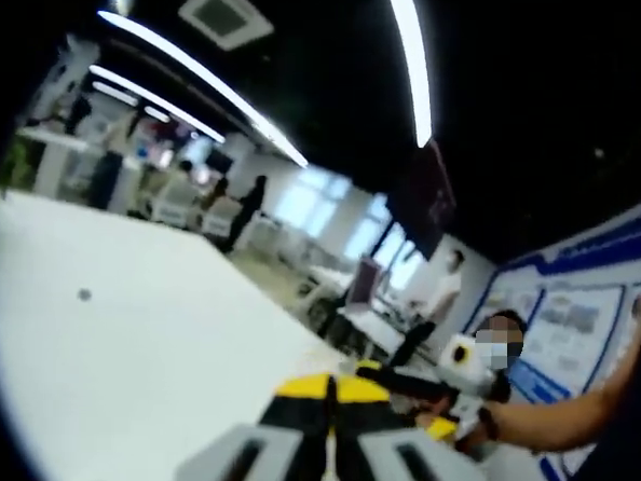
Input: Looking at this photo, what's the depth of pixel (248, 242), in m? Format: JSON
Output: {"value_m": 4.244}
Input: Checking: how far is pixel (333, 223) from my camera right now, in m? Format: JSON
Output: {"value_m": 4.515}
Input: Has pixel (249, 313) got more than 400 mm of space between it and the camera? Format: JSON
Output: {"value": true}
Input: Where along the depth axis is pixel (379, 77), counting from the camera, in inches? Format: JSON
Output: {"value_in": 77.0}
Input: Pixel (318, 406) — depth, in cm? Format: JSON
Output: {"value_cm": 7.0}
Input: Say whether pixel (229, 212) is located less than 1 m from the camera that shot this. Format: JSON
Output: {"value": false}
